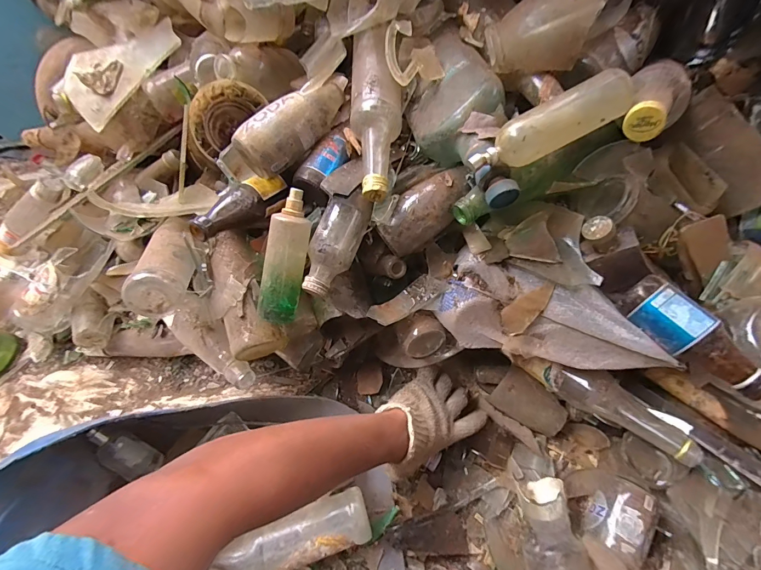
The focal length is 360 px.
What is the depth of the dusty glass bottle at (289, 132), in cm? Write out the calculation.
Endpoints: (240, 156), (348, 81)
Real span ≈ 15.3 cm
Span in the image = sqrt((348 - 240)^2 + (156 - 81)^2) = 131 px
Distance from the camera = focal length * real span / span in the image = 360 * 15.3 / 131 = 42.0 cm
